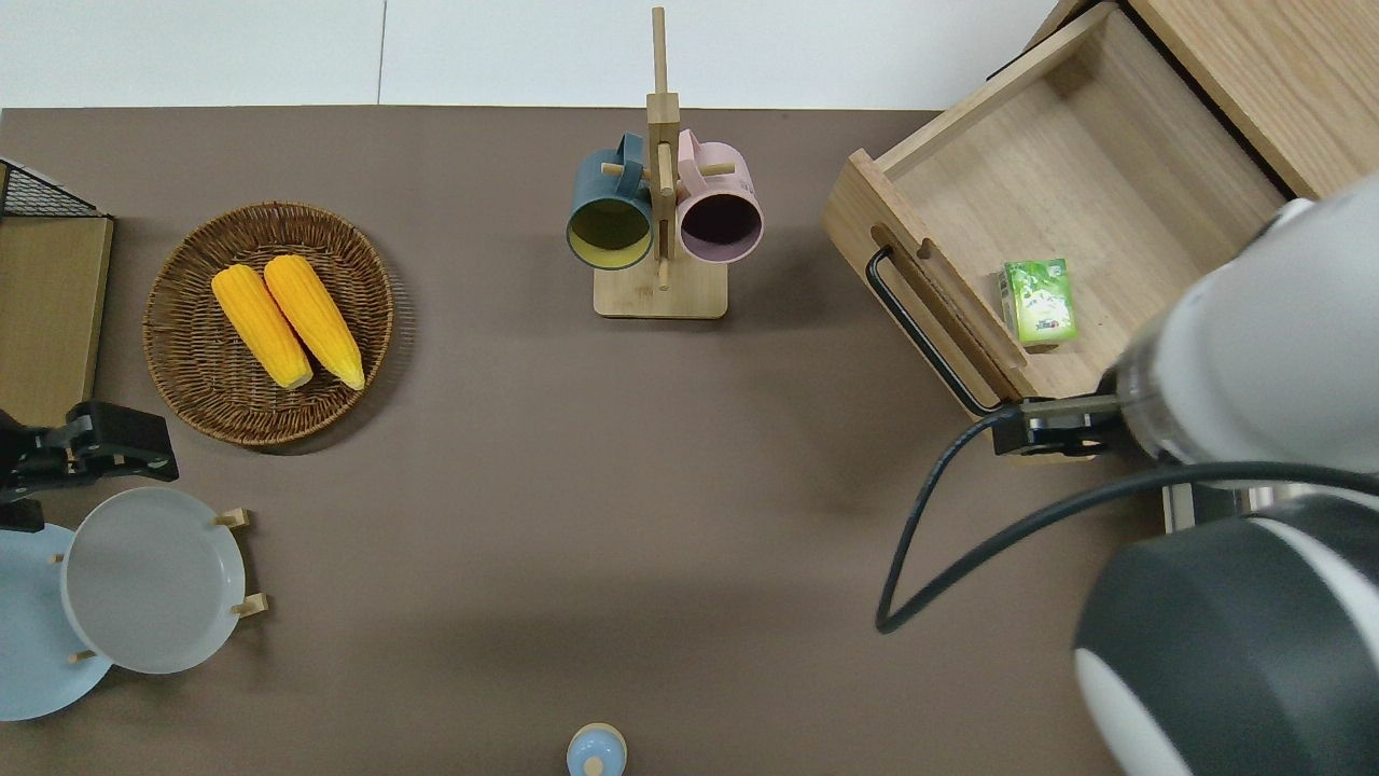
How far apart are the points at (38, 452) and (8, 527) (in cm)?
11.4
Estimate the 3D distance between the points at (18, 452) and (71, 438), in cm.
2.4
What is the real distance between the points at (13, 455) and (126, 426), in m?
0.055
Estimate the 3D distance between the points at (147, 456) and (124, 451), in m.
0.018
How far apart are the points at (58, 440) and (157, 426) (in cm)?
5.6
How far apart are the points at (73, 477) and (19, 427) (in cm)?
4.6
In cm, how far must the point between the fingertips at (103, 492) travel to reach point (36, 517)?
4.3
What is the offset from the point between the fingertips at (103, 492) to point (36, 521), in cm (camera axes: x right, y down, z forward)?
-3.7, 1.8, -1.1
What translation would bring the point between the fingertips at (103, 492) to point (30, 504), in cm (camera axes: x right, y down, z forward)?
-4.2, 0.7, -1.0
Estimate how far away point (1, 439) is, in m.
0.399
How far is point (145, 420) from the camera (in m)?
0.469
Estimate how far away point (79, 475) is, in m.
0.449
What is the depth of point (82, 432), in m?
0.426
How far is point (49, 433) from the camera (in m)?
0.428
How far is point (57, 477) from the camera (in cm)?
44.1
